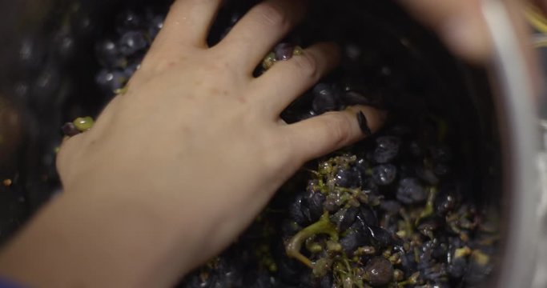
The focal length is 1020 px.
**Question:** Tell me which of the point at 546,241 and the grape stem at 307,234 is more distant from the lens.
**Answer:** The grape stem at 307,234.

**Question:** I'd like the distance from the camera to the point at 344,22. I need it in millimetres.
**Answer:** 636 millimetres.

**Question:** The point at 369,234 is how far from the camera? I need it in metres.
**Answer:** 0.583 metres.

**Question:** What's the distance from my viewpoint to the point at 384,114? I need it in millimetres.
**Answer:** 606 millimetres.

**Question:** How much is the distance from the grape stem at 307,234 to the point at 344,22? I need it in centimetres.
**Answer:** 14.5 centimetres.

